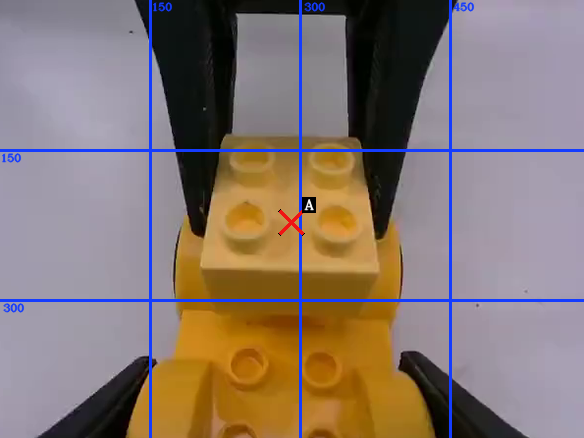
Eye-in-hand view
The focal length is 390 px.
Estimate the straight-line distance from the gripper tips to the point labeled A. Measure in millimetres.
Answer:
43 millimeters
